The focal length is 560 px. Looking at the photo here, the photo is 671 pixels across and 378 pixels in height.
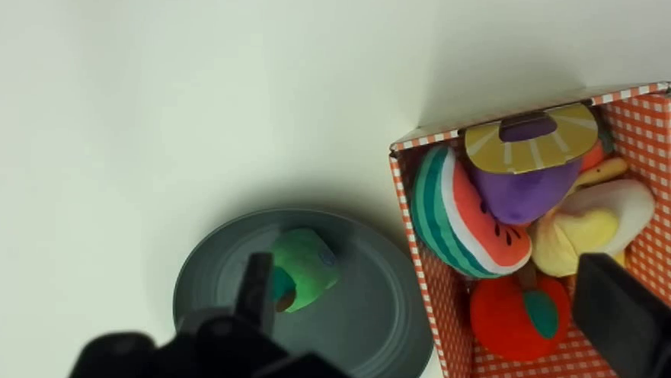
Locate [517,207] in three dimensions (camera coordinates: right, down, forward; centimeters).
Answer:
(12.2, 1.3, 38.2)

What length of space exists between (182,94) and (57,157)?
0.146 m

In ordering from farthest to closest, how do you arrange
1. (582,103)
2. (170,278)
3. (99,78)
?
(170,278)
(99,78)
(582,103)

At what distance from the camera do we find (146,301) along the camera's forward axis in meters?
0.588

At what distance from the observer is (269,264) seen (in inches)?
5.69

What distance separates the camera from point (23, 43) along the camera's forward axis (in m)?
0.483

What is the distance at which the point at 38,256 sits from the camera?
57.5cm

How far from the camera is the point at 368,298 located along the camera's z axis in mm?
549

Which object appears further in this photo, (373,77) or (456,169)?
(373,77)

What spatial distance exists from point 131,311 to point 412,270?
0.309 meters

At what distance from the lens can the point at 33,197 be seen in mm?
546

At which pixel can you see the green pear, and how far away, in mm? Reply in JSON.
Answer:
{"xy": [305, 268], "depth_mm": 467}

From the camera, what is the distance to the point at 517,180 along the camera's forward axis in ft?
1.232

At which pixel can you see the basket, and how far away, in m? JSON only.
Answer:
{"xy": [658, 258], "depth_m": 0.418}

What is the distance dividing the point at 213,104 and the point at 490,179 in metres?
0.249

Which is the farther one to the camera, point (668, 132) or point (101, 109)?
point (101, 109)

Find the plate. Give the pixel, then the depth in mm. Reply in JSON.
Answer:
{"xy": [374, 281], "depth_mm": 538}

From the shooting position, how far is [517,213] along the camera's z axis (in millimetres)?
384

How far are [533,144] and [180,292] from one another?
1.156ft

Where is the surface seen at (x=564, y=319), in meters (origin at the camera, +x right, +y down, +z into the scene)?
(0.187, 0.107, 0.463)
